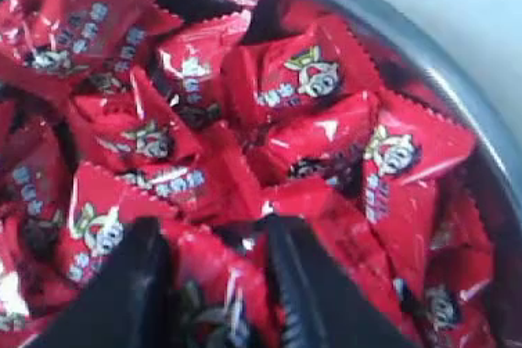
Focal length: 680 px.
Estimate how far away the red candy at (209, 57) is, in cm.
19.4
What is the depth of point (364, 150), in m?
0.184
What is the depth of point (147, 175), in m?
0.190
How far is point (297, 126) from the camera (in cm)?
18.7
